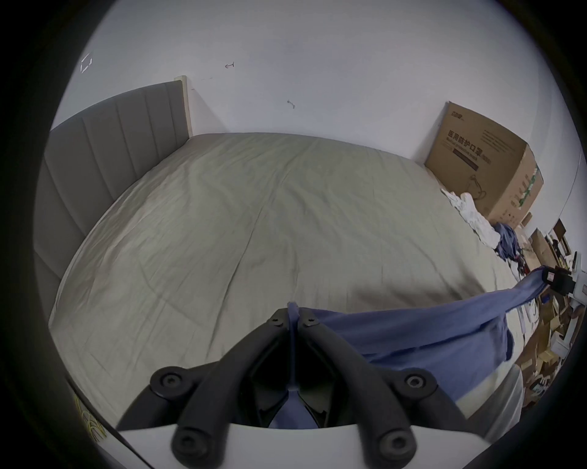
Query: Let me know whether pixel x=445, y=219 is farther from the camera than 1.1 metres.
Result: No.
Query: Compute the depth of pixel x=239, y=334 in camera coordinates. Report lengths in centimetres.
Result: 20.6 centimetres.
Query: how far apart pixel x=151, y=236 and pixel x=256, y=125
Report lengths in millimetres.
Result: 802 millimetres.
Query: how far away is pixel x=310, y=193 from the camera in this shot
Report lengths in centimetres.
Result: 44.4 centimetres.
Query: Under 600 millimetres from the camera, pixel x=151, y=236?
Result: Yes.
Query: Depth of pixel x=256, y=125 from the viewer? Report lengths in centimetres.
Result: 81.3 centimetres.
